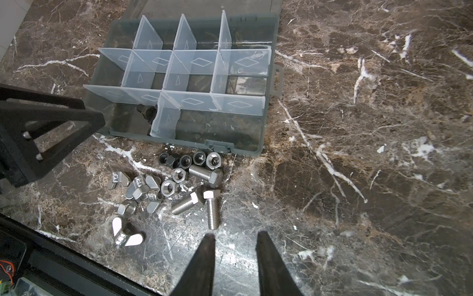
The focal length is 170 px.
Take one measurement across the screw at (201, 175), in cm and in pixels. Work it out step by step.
True span ≈ 5.1 cm
Opposite edges: (189, 173), (222, 179)
Span in pixels = sqrt((222 - 189)^2 + (179 - 173)^2) = 34 px
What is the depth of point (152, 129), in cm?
22.3
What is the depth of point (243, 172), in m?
0.246
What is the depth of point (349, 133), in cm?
23.0
